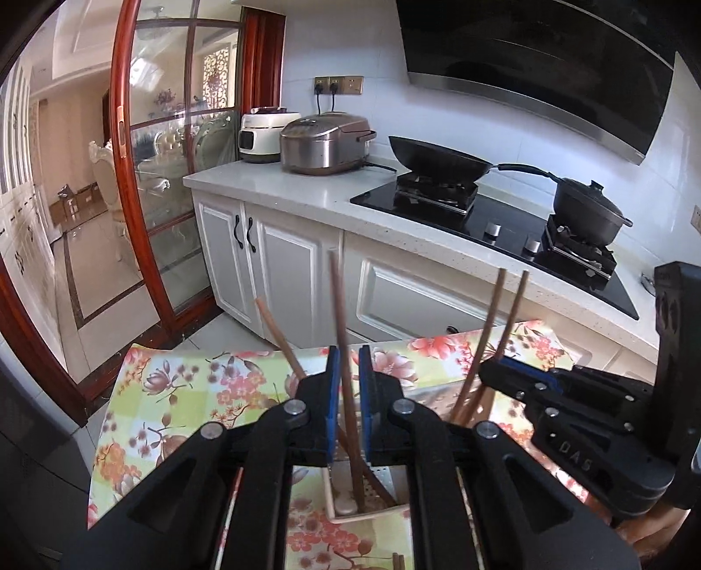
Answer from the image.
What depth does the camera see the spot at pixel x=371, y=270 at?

I'd say 66.0 centimeters.

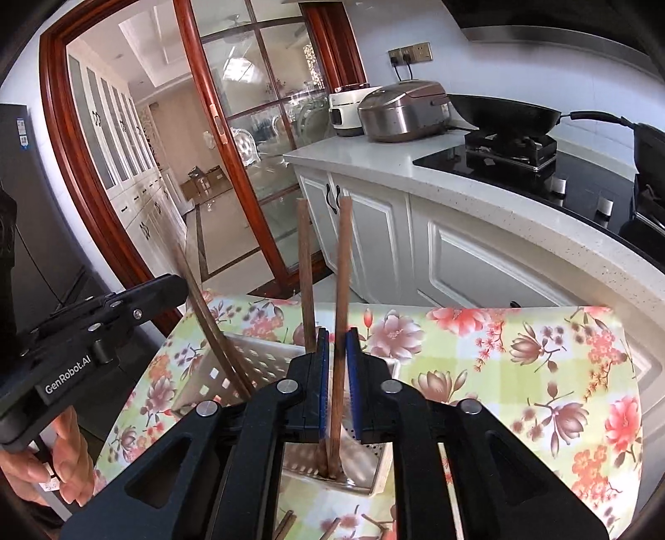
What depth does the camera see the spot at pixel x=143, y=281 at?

I'd say 111.0 centimeters.

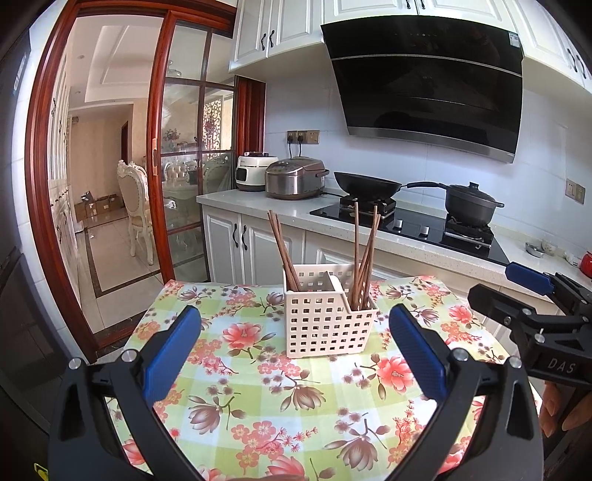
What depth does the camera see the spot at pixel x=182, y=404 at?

I'd say 25.0 centimeters.

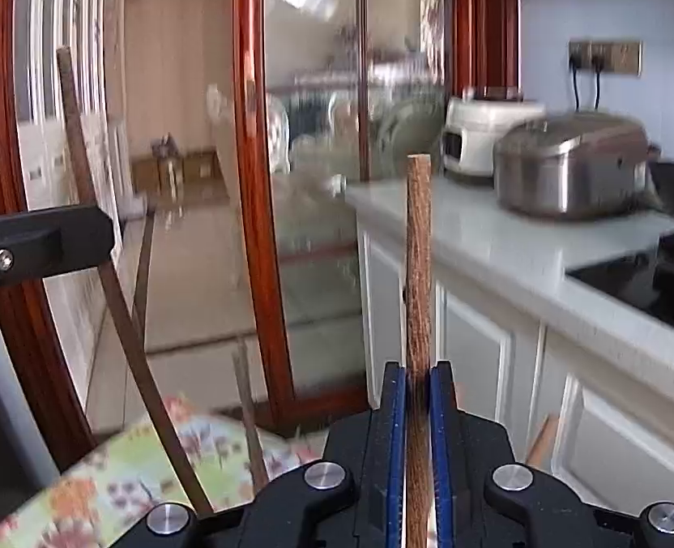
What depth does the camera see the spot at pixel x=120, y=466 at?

I'd say 50.6 centimeters.

